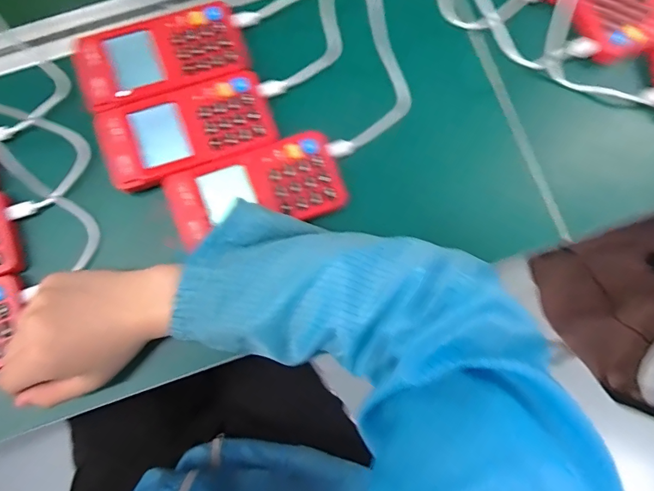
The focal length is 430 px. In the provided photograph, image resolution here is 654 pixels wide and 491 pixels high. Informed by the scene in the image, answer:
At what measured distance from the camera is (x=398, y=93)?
1.248 feet

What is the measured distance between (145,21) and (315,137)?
178 millimetres

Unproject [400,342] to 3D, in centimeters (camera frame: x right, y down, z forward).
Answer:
(4.2, 5.8, 26.8)

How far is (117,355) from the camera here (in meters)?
0.295

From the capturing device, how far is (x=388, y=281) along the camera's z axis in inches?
11.38

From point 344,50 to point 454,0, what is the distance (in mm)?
106

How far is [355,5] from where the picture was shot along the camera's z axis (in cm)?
37.5

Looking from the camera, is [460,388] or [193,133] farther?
[193,133]

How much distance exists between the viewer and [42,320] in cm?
26.7

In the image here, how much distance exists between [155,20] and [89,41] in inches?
2.31

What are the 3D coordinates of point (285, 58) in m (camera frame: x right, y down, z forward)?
(-0.038, -0.162, 0.369)

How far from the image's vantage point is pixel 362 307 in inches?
11.18

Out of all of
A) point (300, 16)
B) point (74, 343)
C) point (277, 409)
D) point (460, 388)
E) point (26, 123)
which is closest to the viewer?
point (460, 388)

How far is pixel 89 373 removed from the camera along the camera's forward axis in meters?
0.288

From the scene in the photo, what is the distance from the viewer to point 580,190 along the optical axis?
1.328ft

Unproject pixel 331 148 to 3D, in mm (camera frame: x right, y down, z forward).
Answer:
(1, -81, 363)

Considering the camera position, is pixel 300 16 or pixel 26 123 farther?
pixel 300 16

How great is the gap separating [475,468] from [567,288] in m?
0.583

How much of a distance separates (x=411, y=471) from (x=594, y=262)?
0.556m

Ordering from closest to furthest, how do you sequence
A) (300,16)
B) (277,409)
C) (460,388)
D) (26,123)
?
(460,388) → (26,123) → (300,16) → (277,409)

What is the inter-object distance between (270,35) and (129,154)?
0.160 meters

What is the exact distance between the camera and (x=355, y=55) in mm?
387
